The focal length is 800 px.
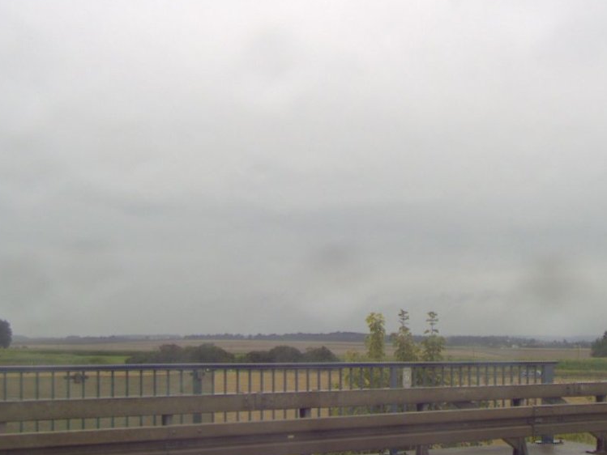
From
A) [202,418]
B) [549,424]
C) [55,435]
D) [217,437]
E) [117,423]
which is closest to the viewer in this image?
[55,435]

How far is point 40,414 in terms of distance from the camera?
5999 mm

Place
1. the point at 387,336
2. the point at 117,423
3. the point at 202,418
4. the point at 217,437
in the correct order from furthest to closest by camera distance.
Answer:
the point at 387,336 > the point at 202,418 > the point at 117,423 > the point at 217,437

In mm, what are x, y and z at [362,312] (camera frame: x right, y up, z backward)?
(1066, -1484, -14490)

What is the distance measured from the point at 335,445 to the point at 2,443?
2.84 meters

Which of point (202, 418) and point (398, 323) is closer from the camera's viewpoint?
point (202, 418)

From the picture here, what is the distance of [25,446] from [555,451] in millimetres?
5892

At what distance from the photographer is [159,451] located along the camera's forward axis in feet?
20.4

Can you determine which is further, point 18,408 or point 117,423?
point 117,423

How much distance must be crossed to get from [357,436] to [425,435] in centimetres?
79

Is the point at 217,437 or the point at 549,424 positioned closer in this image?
the point at 217,437

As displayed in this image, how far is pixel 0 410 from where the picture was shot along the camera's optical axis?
5.90 m

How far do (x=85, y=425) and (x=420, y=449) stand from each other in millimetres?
3426

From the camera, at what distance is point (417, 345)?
14.4 metres

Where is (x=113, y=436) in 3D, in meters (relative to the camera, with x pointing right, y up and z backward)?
(-1.47, -1.55, -6.03)

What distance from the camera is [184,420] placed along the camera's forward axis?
729cm

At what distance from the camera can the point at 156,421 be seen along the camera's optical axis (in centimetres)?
629

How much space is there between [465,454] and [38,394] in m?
4.47

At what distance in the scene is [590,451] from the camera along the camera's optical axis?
346 inches

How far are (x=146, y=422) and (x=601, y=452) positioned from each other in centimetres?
515

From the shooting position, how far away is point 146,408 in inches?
253

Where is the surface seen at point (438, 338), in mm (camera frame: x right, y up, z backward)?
(2381, -1865, -13907)

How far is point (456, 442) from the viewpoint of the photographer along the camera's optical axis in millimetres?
9386
